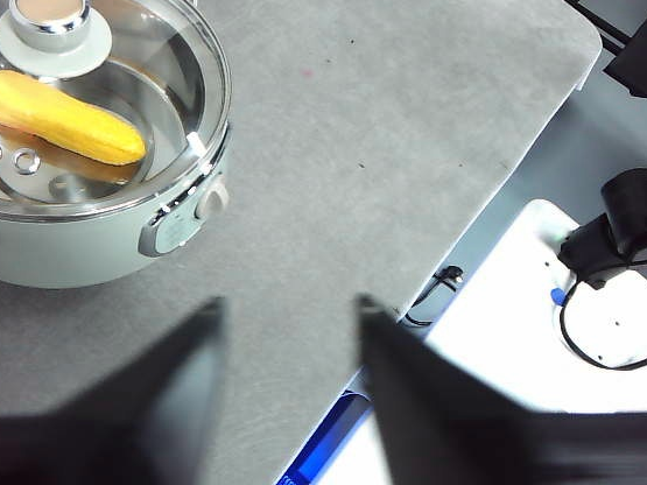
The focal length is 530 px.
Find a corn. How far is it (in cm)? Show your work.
Location: (61, 119)
Edge pixels: (52, 145), (70, 96)
Apparent size = sqrt((70 - 52)^2 + (145 - 96)^2) = 52 px
Physical size ≈ 4.3 cm
Distance from the camera = focal length * physical size / apparent size = 530 * 4.3 / 52 = 43.8 cm
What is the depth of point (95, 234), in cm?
34.1
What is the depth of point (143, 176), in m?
0.451
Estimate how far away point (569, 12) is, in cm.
81.1
